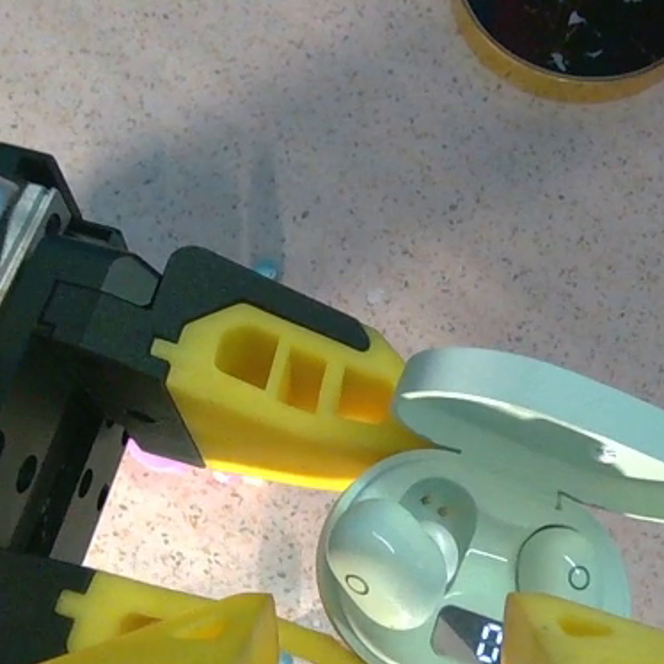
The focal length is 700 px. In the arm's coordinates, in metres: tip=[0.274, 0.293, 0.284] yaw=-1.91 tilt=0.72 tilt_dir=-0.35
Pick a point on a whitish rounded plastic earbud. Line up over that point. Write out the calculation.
Whitish rounded plastic earbud: at (382, 556)
Where the gripper would land: (387, 615)
Error right in the picture ≈ -0.001 m
Error up in the picture ≈ 0.009 m
Picture right, in the arm's axes = (cos(yaw), sin(yaw)) = (cos(-1.91), sin(-1.91)) = (-0.333, -0.943)
Picture up, in the arm's axes = (-sin(yaw), cos(yaw)) = (0.943, -0.333)
Move = error right × picture right + error up × picture up = -0.001 × (-0.333, -0.943) + 0.009 × (0.943, -0.333) = (0.009, -0.002) m
Target = tip + move = (0.274, 0.293) + (0.009, -0.002) = (0.283, 0.291) m
Distance to move = √(0.009² + (-0.002)²) = 0.009 m
Lined up already (within 0.02 m)? 0.009 < 0.02, so yes
